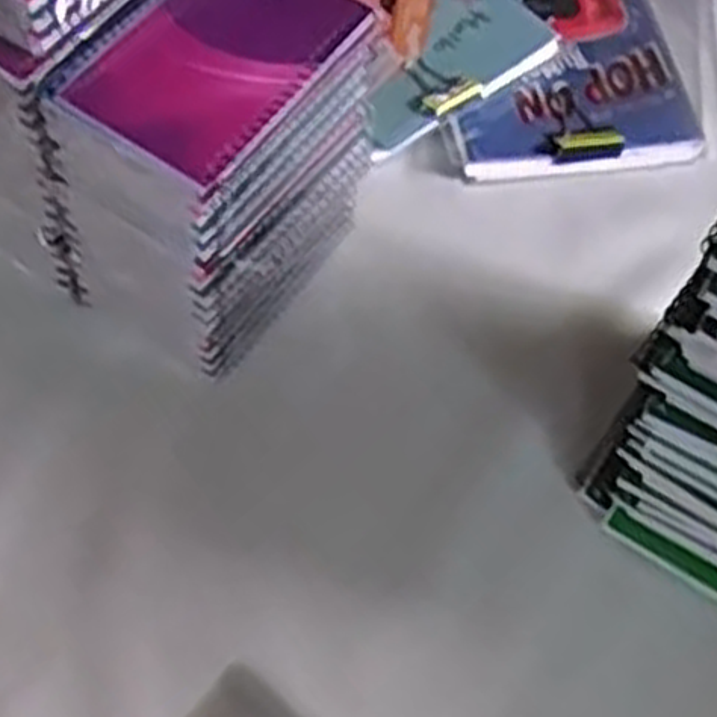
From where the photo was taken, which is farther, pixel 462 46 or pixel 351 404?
pixel 462 46

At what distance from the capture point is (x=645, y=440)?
0.531m

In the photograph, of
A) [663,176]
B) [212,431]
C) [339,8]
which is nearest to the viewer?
[339,8]

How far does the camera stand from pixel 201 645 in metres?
0.552

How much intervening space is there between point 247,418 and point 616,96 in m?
0.331

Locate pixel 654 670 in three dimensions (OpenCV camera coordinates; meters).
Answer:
(0.140, 0.148, 0.559)

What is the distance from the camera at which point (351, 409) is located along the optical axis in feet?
2.031

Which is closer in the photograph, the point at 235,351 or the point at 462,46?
the point at 235,351

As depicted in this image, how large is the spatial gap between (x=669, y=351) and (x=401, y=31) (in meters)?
0.369

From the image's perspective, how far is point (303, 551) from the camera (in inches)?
22.83

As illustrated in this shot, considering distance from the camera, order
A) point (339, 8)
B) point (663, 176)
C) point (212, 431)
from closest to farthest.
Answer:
point (339, 8) → point (212, 431) → point (663, 176)

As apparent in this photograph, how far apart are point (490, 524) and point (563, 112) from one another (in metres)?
0.291

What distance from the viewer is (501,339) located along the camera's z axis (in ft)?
2.113

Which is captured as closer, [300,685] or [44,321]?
[300,685]

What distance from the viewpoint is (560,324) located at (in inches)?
25.70

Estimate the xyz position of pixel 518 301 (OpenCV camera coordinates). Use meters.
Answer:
(0.090, -0.032, 0.662)

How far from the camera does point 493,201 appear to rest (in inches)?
27.80

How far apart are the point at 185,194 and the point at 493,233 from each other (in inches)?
9.94

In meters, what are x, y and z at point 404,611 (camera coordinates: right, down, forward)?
(0.023, 0.123, 0.574)

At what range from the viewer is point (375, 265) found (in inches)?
26.15

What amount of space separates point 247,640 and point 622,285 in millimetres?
293

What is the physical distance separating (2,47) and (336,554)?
28.6 centimetres

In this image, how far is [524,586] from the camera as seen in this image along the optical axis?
1.906ft
